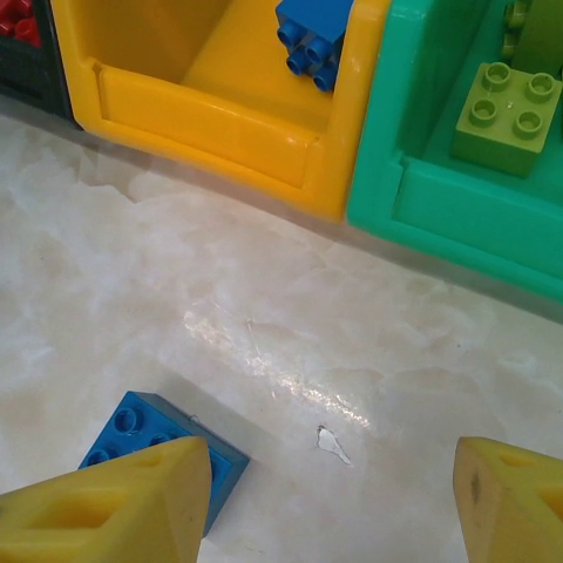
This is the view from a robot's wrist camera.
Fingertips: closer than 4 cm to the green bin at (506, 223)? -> No.
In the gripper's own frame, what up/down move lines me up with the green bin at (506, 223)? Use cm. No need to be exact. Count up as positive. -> 3
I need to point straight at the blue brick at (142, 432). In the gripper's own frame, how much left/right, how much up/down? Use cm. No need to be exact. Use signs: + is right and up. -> -7, -4
